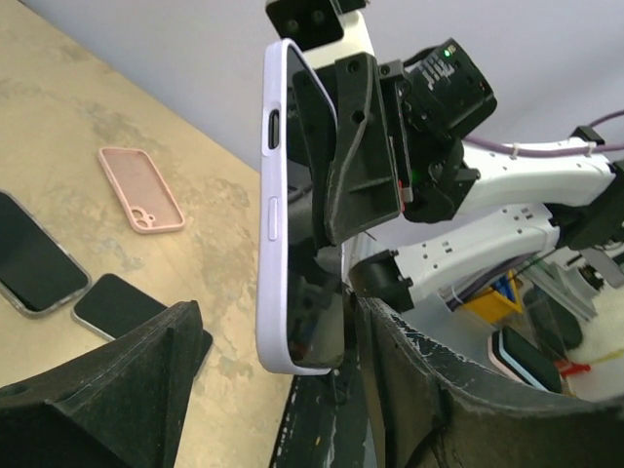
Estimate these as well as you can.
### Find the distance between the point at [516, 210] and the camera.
20.5 in

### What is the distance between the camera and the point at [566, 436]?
1.6 in

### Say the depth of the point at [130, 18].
28.1 in

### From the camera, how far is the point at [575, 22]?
23.9 in

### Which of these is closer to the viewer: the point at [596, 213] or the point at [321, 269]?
the point at [321, 269]

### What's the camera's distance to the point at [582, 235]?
19.3 in

